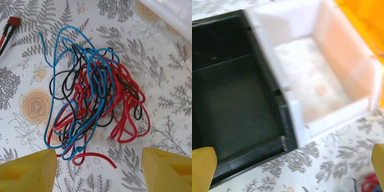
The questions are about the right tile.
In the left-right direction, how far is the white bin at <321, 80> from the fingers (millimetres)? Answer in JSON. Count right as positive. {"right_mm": 47}
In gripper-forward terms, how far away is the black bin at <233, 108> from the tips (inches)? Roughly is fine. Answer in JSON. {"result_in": 5}
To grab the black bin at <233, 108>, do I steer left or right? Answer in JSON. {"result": "left"}
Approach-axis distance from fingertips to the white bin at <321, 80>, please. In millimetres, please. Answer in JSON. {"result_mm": 170}
